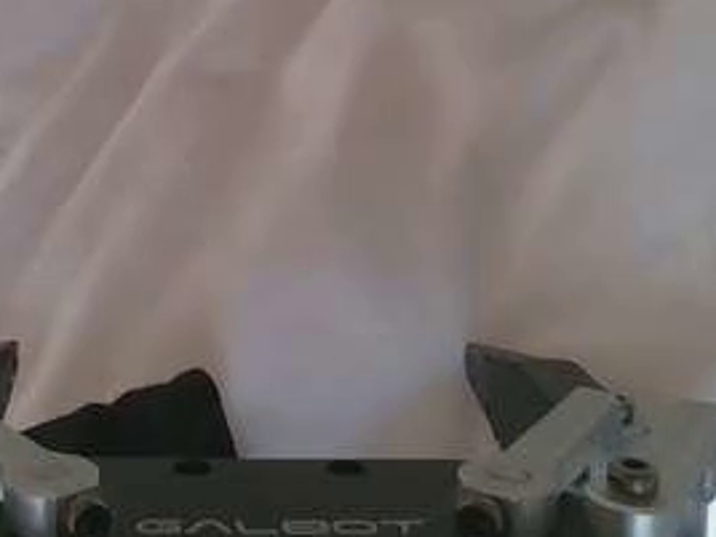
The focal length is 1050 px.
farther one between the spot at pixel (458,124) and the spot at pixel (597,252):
The spot at pixel (458,124).
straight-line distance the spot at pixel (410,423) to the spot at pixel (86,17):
8.8 in.
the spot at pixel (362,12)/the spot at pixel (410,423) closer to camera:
The spot at pixel (410,423).
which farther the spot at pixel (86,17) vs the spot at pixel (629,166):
The spot at pixel (86,17).
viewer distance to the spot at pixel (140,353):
9.7 in.
